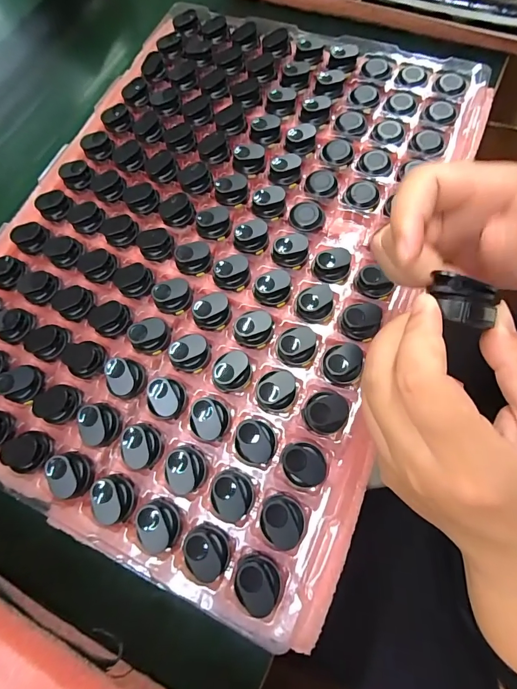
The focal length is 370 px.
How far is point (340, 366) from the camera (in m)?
0.257
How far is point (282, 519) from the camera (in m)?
0.225
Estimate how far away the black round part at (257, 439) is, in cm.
25.1
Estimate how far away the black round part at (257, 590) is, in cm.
22.2
